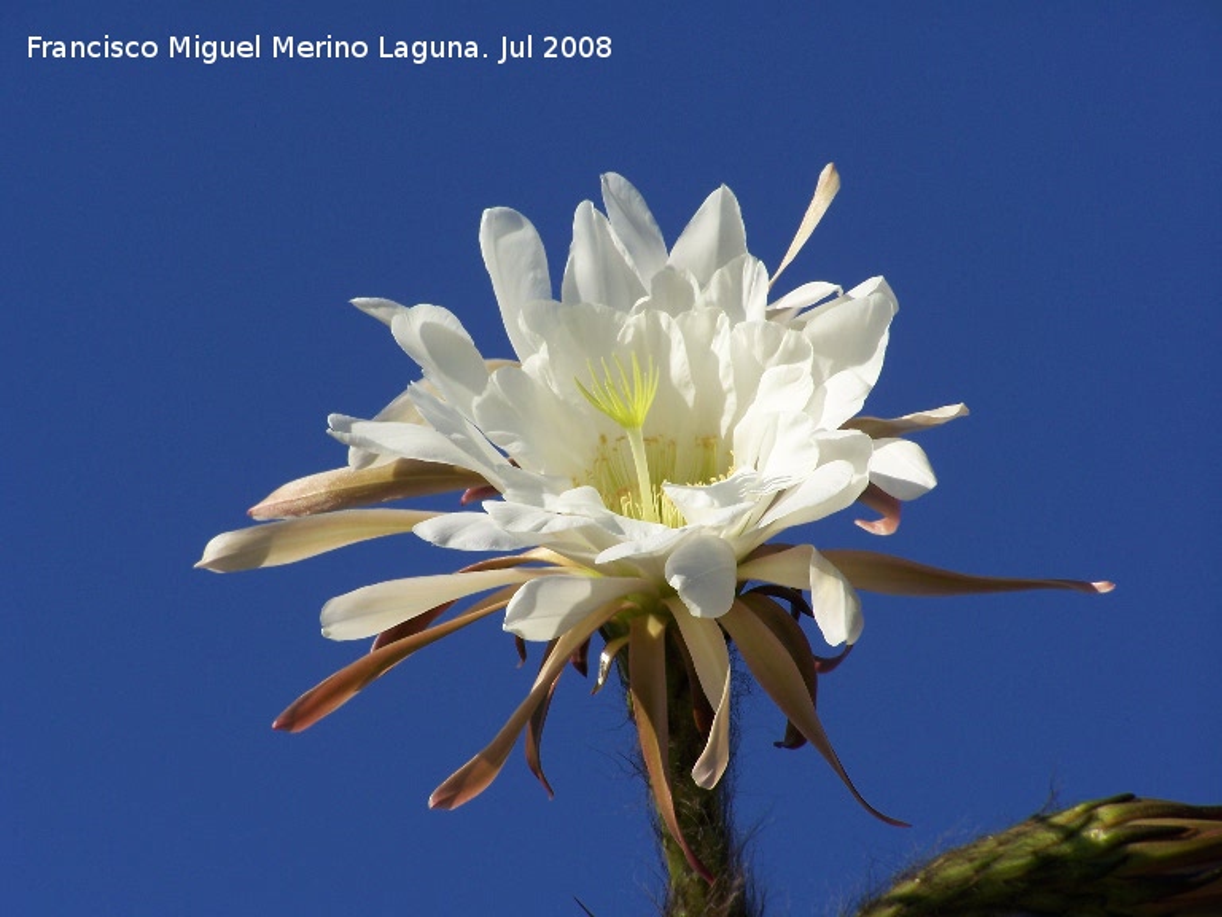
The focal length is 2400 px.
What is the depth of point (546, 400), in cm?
49.6
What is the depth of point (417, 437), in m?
0.47
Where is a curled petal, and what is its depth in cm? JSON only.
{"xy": [934, 577], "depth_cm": 46.5}
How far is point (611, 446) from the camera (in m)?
0.51
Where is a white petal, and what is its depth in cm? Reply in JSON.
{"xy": [304, 538], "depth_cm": 48.8}
